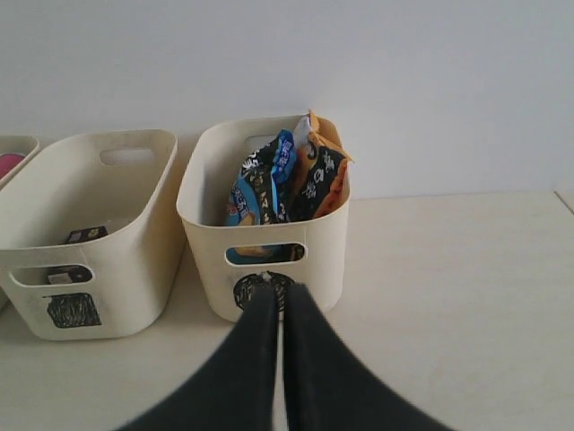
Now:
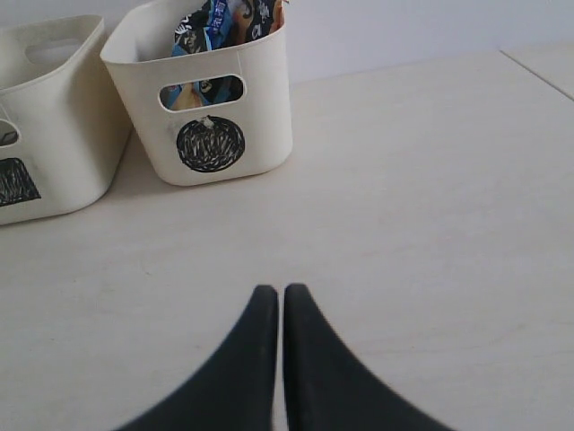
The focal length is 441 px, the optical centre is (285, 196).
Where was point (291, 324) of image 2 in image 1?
on the gripper
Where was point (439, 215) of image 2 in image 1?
[489, 413]
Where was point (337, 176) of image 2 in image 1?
[386, 336]
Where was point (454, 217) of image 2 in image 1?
[504, 419]
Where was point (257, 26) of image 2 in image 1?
[320, 171]
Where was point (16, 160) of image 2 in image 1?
[86, 294]
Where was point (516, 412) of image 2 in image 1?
out of view
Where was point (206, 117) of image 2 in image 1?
[265, 272]
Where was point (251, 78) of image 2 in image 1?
[313, 246]
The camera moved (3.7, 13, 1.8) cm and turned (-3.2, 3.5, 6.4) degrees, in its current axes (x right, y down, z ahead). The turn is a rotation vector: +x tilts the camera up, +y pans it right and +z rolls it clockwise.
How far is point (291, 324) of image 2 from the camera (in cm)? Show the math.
In image 1: it moves with the camera, so can't triangulate
Depth ~ 9.4 cm
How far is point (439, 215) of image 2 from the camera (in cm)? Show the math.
In image 1: (489, 413)
Lens distortion: small
Corrected for the turn = (489, 413) rotated by (3.2, -3.5, -6.4) degrees = (473, 357)
Disparity in y = 357 - 215 = 142 px
Pixels from centre = 357 - 196 = 161 px
Depth = (focal length * move down - pixels from centre * move ahead) / disparity = (441 * 13 - 161 * 1.8) / 142 = (5733 - 289.8) / 142 = 5443.2 / 142 = 38.3 cm
